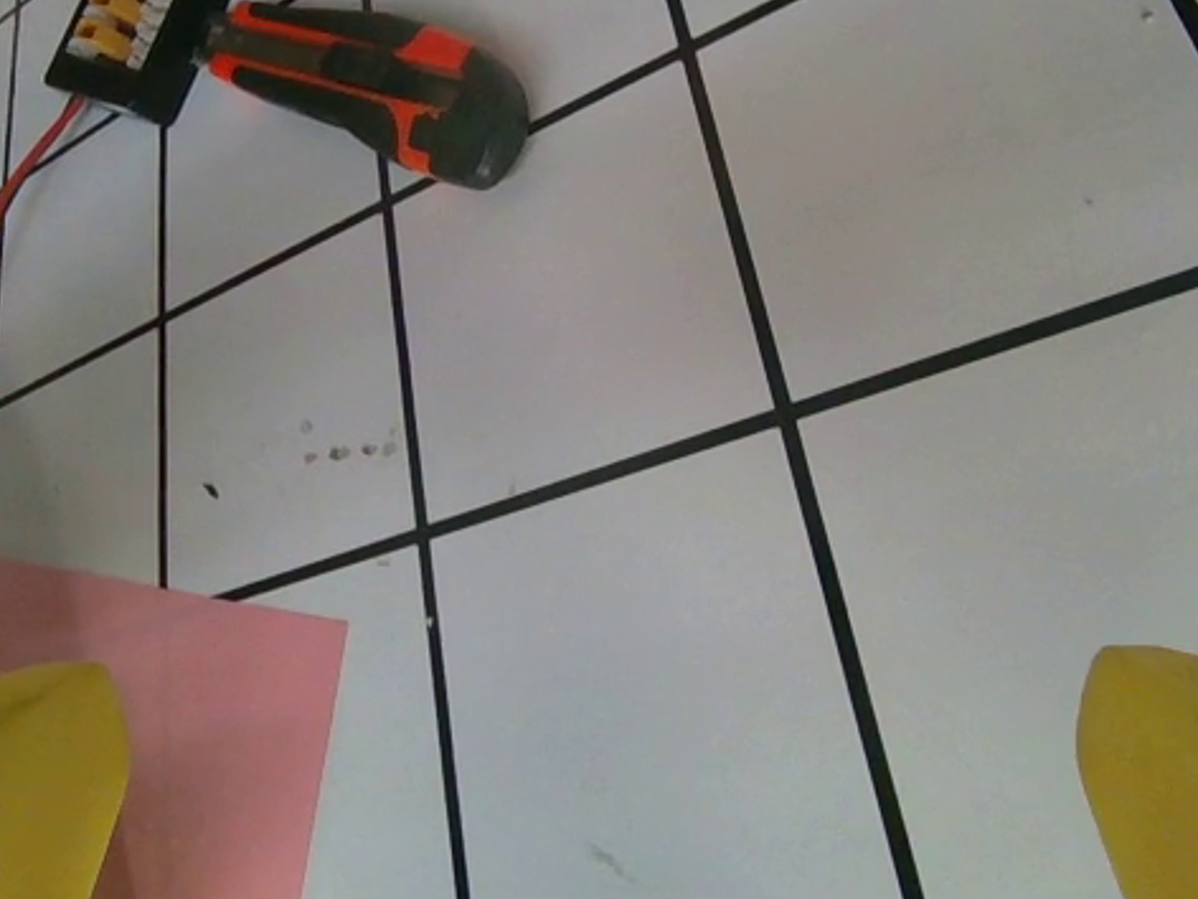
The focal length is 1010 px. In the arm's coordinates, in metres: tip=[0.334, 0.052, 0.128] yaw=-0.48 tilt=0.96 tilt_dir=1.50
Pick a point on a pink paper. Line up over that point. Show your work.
Pink paper: at (227, 684)
Going straight down, the gripper lands at: (911, 721)
Offset right in the image ≈ -0.185 m
Offset up in the image ≈ 0.014 m
Image right, in the arm's axes = (cos(yaw), sin(yaw)) = (cos(-0.48), sin(-0.48)) = (0.887, -0.462)
Image up, in the arm's axes = (-sin(yaw), cos(yaw)) = (0.462, 0.887)
Move = offset right × image right + offset up × image up = -0.185 × (0.887, -0.462) + 0.014 × (0.462, 0.887) = (-0.158, 0.098) m
Goal = tip + move = (0.334, 0.052) + (-0.158, 0.098) = (0.176, 0.150) m
Distance to move = √((-0.158)² + 0.098²) = 0.186 m
Lined up before moving (within 0.02 m)? 0.186 ≥ 0.02, so no
